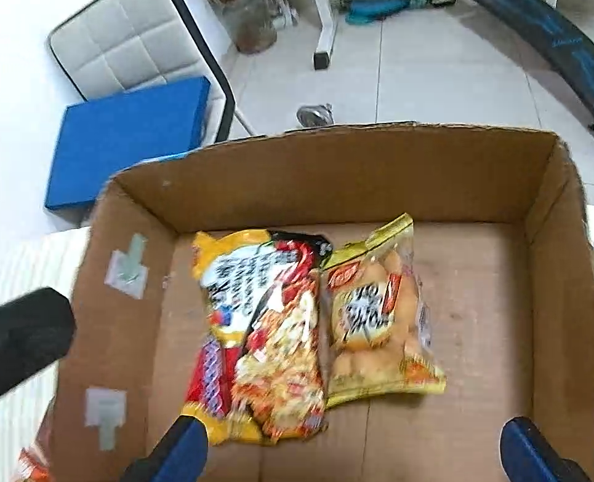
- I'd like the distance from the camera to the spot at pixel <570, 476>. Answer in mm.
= 58
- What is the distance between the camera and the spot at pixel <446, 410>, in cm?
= 23.6
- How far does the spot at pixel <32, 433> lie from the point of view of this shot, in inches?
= 14.1
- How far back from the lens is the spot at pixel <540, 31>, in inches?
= 43.8
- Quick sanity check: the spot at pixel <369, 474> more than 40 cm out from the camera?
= No
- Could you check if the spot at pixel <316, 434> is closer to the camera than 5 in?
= No
